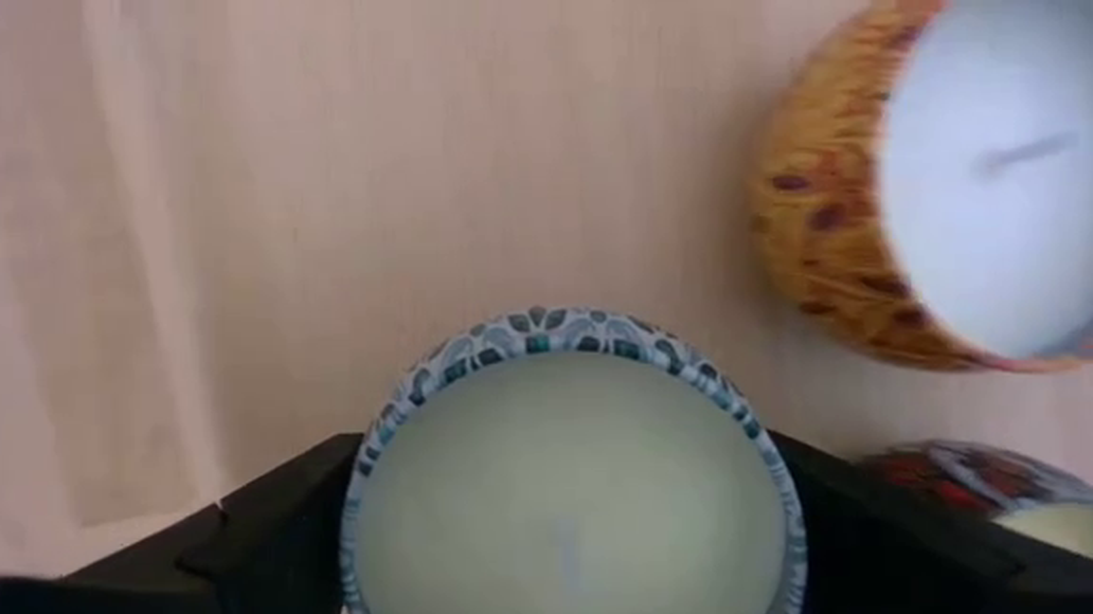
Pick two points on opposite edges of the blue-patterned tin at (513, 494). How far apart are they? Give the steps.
Actual size ≈ 5.8 cm
Edges: (347, 494), (796, 494)
Size in the image = 796 - 347 = 449 px
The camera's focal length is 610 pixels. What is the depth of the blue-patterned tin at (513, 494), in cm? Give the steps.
Distance from the camera = focal length * actual size / size in the image = 610 * 5.8 / 449 = 7.9 cm
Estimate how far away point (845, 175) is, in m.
0.083
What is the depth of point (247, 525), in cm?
6.8
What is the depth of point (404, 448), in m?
0.077
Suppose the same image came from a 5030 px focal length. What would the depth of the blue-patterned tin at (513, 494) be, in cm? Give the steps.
Distance from the camera = focal length * actual size / size in the image = 5030 * 5.8 / 449 = 65.0 cm
